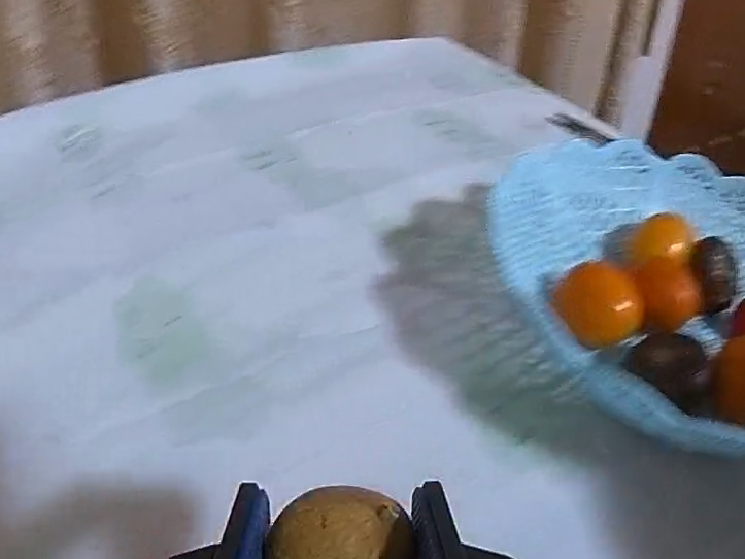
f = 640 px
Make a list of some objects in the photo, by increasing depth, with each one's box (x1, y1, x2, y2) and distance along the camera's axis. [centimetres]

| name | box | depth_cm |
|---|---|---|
| dark brown fruit | [625, 333, 712, 415] | 24.1 |
| orange fruit | [551, 261, 644, 349] | 26.5 |
| orange fruit | [633, 256, 702, 332] | 26.9 |
| dark brown fruit | [690, 237, 739, 314] | 28.6 |
| orange fruit | [629, 212, 697, 265] | 29.6 |

